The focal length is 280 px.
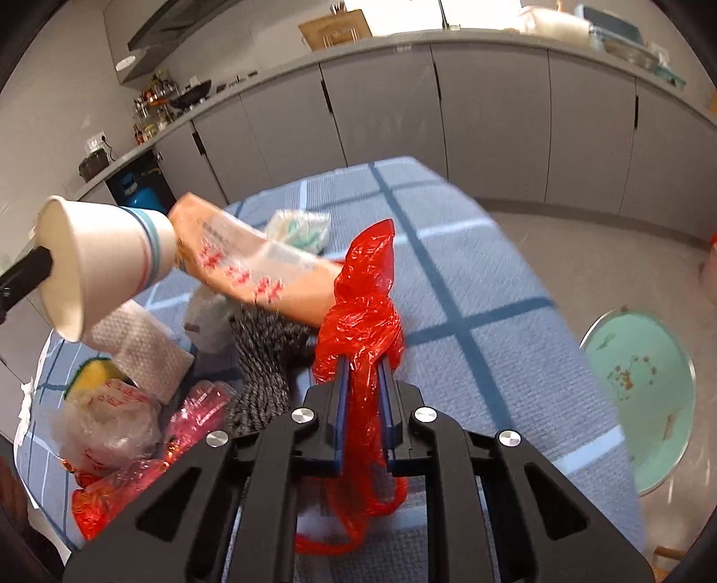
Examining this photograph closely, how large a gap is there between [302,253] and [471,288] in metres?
0.121

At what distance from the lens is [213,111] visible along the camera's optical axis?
3.355 ft

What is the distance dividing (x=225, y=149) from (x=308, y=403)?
5.007 ft

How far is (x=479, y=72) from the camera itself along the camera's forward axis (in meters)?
0.652

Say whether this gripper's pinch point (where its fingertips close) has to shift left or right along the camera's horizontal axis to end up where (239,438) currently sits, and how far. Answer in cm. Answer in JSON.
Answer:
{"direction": "left", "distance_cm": 3.7}

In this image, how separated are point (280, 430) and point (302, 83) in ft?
3.969

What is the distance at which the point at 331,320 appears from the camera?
13.0 centimetres

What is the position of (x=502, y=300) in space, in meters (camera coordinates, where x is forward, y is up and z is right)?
(0.171, -0.004, 0.097)

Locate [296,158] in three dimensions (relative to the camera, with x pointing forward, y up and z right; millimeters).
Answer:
(1146, 630, -292)

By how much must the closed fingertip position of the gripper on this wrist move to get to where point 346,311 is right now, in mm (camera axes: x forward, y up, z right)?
(0, 29, -7)

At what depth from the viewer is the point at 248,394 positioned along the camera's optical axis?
129 mm

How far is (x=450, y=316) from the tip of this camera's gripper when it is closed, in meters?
0.077

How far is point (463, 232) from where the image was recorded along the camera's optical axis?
230mm

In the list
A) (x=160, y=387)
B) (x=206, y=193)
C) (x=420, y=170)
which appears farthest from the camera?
(x=206, y=193)

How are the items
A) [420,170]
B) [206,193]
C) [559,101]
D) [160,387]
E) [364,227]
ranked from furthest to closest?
1. [206,193]
2. [559,101]
3. [420,170]
4. [364,227]
5. [160,387]

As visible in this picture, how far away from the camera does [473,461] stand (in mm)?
62

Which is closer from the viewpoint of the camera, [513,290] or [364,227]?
[513,290]

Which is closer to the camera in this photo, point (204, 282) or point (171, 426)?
point (171, 426)

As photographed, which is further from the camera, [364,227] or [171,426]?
[364,227]

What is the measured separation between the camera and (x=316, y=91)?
87.7 cm

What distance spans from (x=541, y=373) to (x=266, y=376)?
6.11 inches

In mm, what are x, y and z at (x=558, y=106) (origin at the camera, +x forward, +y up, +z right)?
(615, 674, 712)

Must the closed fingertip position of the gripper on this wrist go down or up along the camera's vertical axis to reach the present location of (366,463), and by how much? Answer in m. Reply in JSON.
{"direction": "down", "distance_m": 0.034}

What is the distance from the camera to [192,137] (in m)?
1.146

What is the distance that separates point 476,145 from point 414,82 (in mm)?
334

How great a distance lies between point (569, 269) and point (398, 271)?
35.66 inches

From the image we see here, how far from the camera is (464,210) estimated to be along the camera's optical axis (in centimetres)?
25.5
